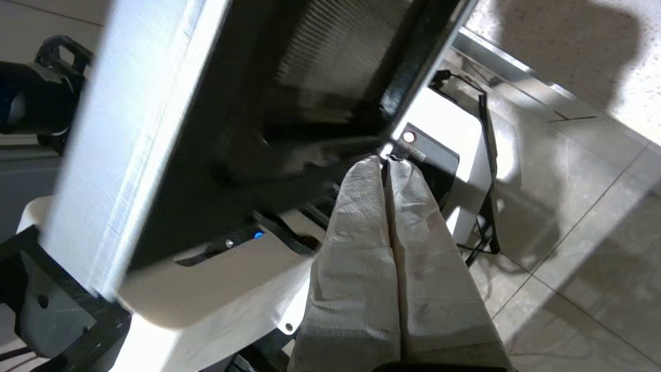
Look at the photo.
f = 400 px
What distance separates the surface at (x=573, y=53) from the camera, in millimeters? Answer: 300 millimeters
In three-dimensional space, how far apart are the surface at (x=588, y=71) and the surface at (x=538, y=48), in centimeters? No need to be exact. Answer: 4 centimeters
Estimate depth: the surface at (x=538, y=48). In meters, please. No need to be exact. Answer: 0.31 meters
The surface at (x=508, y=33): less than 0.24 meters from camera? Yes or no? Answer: No
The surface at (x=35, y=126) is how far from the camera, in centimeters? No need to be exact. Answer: 44 centimeters
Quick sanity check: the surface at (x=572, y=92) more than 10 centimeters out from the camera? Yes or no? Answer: Yes
